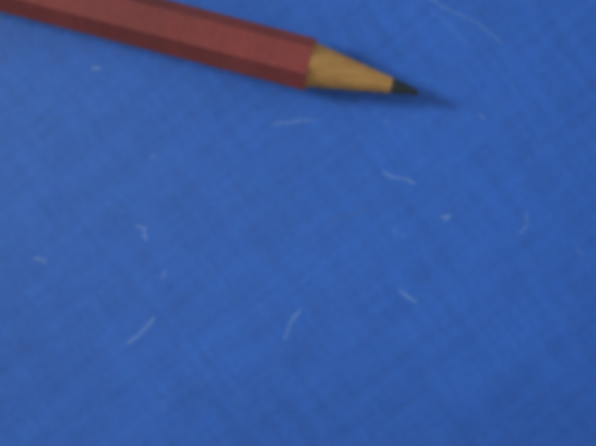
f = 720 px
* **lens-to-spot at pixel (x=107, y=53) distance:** 5.5 inches
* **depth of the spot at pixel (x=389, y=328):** 5.5 inches
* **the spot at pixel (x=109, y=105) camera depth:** 5.5 inches
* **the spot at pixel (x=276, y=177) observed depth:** 5.5 inches
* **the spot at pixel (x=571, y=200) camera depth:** 5.3 inches
